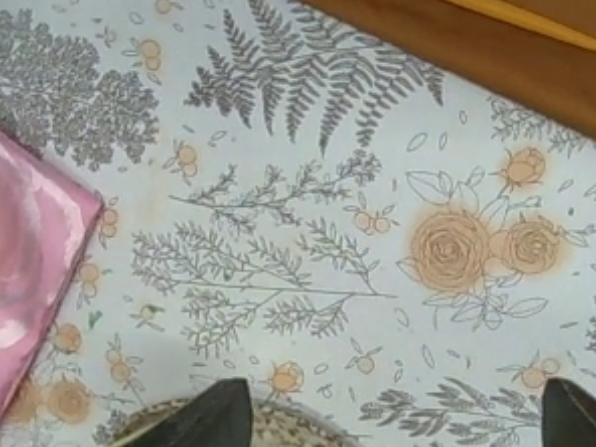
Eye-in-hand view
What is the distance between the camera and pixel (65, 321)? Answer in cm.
I'd estimate 48.8 cm.
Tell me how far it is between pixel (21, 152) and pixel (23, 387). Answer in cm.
14.6 cm
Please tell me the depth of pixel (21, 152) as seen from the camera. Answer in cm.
Maybe 46.9 cm.
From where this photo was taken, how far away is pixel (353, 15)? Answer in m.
It's roughly 0.404 m from the lens.
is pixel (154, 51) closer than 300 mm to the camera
no
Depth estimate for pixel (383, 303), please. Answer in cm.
Its depth is about 41.5 cm.
